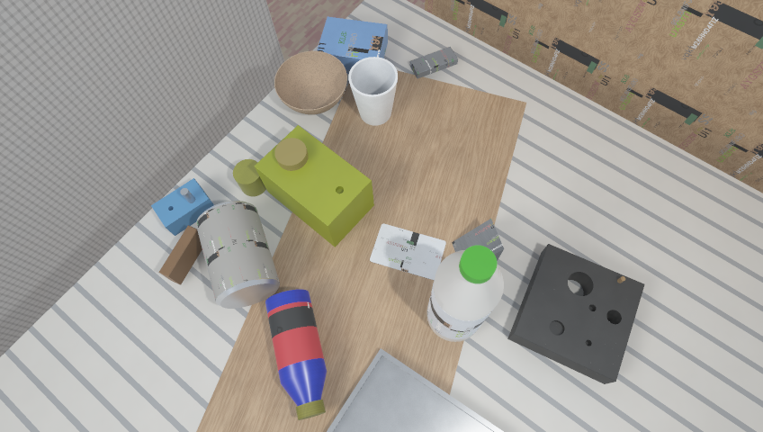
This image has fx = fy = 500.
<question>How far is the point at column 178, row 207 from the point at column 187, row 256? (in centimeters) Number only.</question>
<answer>6.6</answer>
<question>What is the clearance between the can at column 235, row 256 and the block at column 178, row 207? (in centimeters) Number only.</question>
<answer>2.9</answer>
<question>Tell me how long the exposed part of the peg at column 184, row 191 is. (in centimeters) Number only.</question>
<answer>2.4</answer>
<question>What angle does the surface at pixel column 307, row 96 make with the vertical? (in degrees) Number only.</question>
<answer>90</answer>
